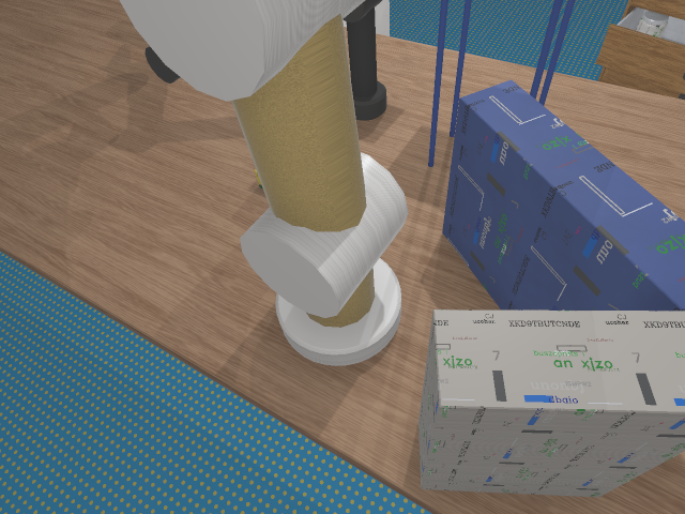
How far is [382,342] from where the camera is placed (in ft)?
1.609

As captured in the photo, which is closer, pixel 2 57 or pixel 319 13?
pixel 319 13

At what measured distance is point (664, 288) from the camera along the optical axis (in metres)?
0.300

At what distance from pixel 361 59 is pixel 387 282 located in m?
0.348

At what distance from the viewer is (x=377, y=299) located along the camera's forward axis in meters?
0.504

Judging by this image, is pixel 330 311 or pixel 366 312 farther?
pixel 366 312

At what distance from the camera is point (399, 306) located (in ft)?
1.640

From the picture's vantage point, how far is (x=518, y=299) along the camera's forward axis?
0.476 metres

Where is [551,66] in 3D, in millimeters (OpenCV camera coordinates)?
(244, -222, 548)

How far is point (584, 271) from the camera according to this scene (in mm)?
363

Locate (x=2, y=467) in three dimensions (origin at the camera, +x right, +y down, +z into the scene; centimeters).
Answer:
(-89.1, 55.1, 123.2)

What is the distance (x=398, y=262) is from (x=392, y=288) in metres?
0.070

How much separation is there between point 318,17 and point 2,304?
1738mm

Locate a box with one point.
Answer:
(550,399)

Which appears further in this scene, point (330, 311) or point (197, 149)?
point (197, 149)

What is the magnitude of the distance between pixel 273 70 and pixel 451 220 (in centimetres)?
35.6

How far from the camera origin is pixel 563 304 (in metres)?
0.406

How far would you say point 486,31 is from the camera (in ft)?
7.517
